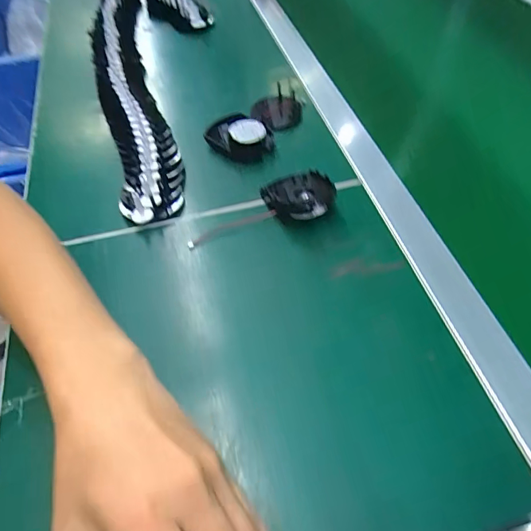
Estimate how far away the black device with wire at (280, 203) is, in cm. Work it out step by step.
Edge pixels: (188, 242), (334, 203)
Physical span: about 14.5 cm
Apparent span = sqrt((334 - 188)^2 + (242 - 203)^2) = 151 px
Focal length: about 440 px
Distance = focal length * physical span / apparent span = 440 * 14.5 / 151 = 42.3 cm
